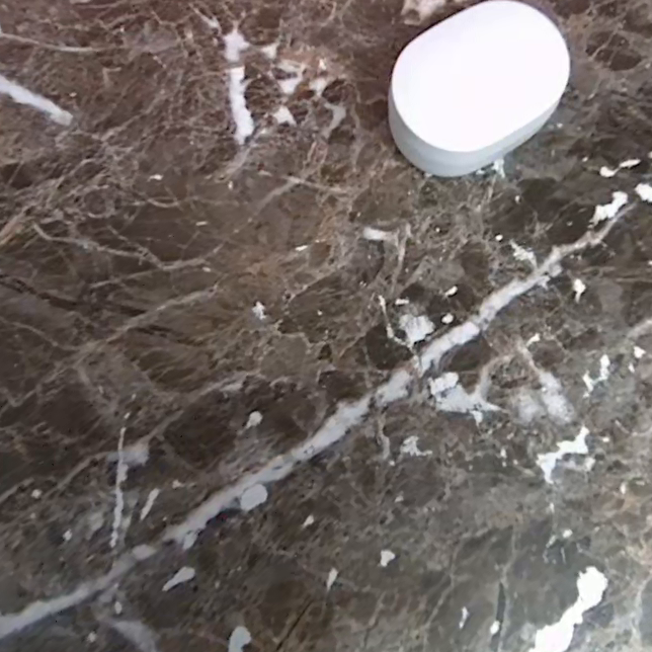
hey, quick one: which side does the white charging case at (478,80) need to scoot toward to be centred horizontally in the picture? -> left
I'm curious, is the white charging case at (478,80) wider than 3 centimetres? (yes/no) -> yes
